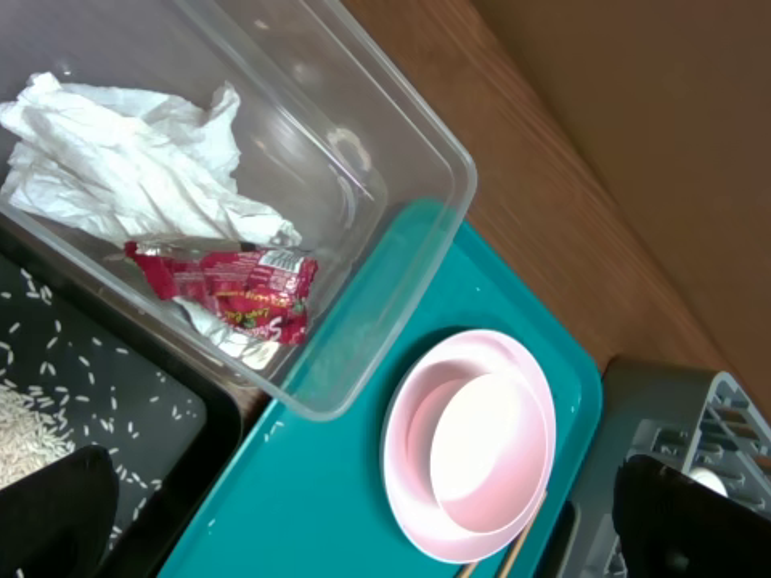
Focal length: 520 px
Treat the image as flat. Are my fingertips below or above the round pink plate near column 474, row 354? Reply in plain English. The fingertips appear below the round pink plate near column 474, row 354 in the image.
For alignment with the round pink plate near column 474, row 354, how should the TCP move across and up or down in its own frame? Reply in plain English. It's 8.8 cm right and 16.7 cm down.
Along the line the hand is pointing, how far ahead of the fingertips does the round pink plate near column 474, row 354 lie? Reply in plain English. The round pink plate near column 474, row 354 is 29.8 cm ahead.
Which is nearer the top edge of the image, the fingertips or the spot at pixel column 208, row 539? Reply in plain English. The fingertips are nearer the top of the image than the spot at pixel column 208, row 539.
